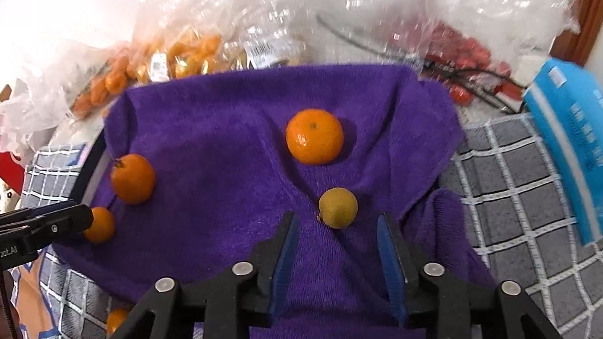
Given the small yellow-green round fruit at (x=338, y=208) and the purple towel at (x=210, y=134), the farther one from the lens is the purple towel.
